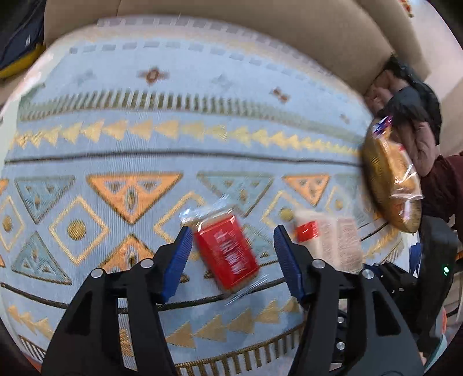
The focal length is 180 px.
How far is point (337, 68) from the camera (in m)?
0.46
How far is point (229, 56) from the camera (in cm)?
26.2
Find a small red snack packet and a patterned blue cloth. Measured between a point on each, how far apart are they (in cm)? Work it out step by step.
Small red snack packet: at (227, 254), depth ≈ 13.1 cm
Patterned blue cloth: at (144, 138), depth ≈ 14.9 cm
Gap across the image ≈ 12.5 cm
Depth gap = 14.9 - 13.1 = 1.8 cm
Total distance = √(gap across the image² + depth gap²) = √(12.5² + 1.8²) = 12.6 cm
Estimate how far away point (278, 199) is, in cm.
18.4
